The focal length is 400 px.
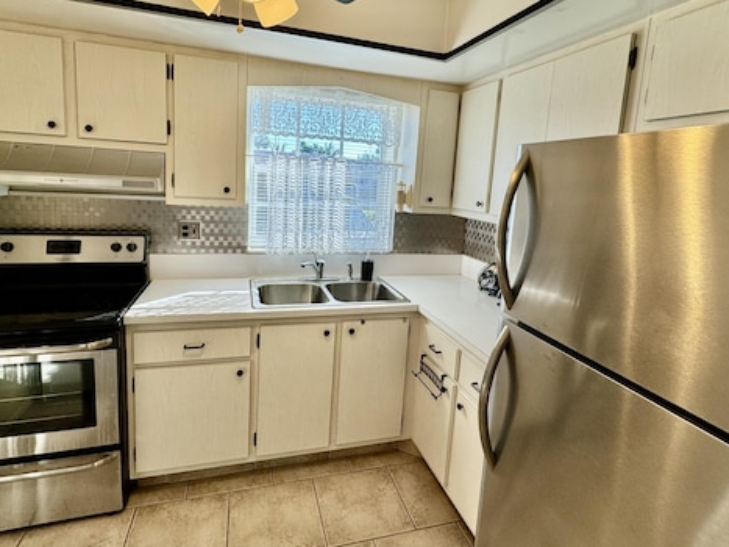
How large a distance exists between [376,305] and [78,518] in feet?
5.42

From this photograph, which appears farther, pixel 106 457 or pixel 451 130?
pixel 451 130

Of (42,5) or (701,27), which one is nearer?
(701,27)

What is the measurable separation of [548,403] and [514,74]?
63.8 inches

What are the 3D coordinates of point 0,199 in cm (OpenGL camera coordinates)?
(-192, 40, -211)

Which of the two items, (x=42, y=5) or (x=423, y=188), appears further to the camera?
(x=423, y=188)

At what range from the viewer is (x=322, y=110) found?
2.39m

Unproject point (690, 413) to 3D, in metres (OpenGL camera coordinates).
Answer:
(0.59, -0.25, -0.76)

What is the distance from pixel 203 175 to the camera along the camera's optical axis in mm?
2168

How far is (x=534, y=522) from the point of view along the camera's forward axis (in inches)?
45.4

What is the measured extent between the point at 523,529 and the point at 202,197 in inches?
79.2

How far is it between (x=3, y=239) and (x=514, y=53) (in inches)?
106

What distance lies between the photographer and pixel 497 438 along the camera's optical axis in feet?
4.22

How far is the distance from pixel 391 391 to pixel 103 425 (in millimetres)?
1378

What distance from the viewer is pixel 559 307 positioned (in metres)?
1.01

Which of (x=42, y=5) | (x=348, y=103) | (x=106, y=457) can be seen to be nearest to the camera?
(x=42, y=5)

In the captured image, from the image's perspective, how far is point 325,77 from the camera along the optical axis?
7.32 ft

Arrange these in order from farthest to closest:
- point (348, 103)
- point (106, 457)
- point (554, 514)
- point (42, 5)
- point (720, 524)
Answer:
point (348, 103) → point (106, 457) → point (42, 5) → point (554, 514) → point (720, 524)

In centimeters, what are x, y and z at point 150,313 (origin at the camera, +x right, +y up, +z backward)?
(-98, -17, -188)

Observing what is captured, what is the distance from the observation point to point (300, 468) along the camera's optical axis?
2357 millimetres

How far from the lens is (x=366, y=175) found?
2.58 metres

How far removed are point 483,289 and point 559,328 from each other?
4.94ft

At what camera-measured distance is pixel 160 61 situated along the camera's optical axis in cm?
195
